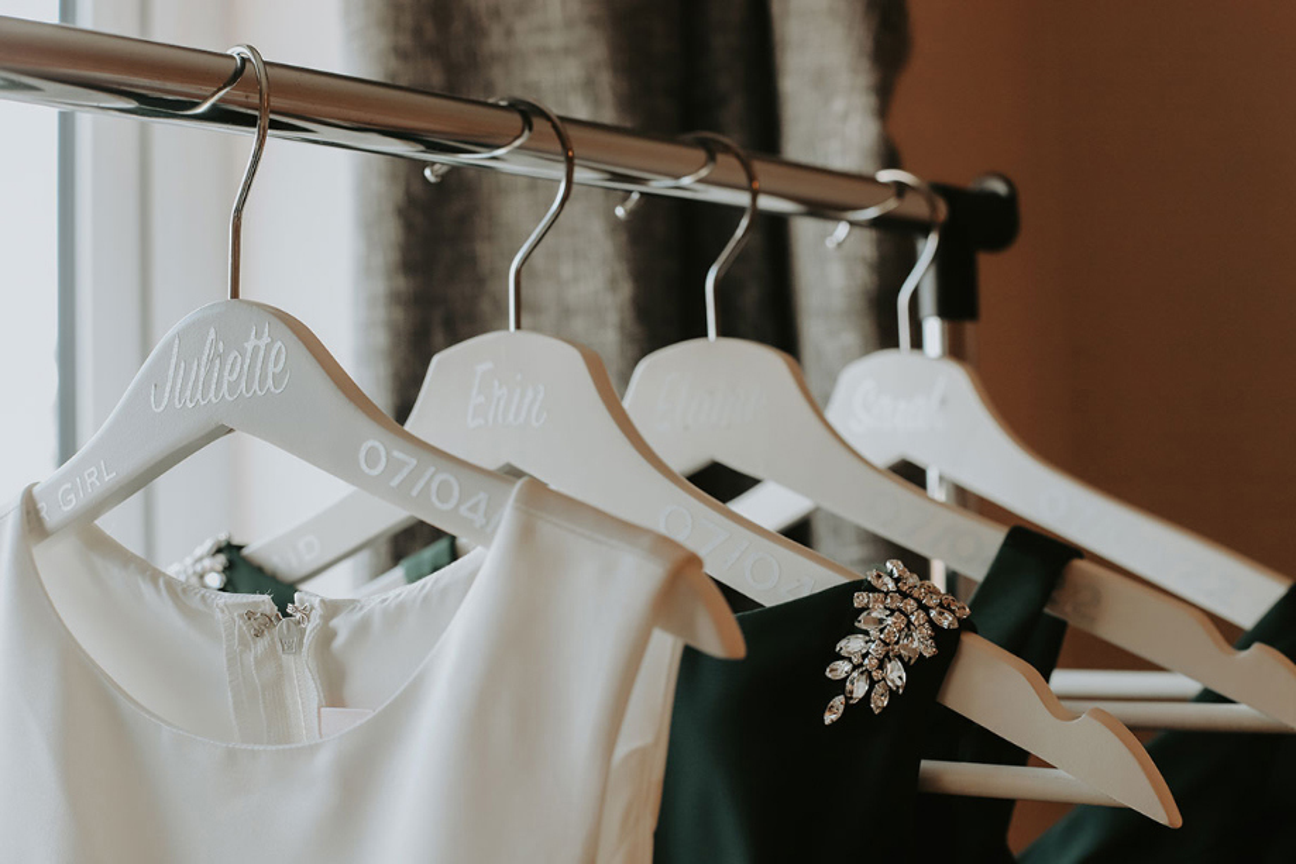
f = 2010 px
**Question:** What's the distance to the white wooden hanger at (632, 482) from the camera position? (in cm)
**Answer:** 68.5 cm

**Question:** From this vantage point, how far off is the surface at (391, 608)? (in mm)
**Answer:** 632 mm

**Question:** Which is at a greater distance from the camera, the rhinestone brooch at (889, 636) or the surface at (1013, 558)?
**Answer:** The surface at (1013, 558)

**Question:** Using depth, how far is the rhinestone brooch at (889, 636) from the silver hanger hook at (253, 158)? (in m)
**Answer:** 0.250 m

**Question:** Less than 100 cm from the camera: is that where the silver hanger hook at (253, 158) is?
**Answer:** Yes

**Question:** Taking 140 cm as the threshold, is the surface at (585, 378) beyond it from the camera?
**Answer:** No

